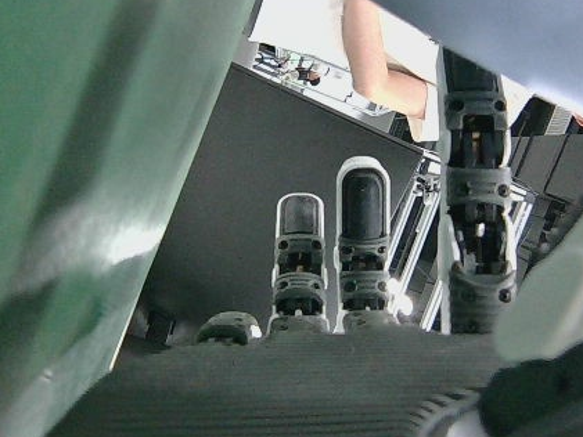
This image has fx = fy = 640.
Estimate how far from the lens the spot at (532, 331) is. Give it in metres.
0.075 metres
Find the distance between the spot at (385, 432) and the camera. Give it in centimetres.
7.9 centimetres
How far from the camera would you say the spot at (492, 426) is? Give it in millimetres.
75 millimetres
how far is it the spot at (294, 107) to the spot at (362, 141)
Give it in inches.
2.5 inches
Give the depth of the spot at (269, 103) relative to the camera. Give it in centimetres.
52.2 centimetres
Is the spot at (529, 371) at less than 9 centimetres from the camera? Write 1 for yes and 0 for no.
1
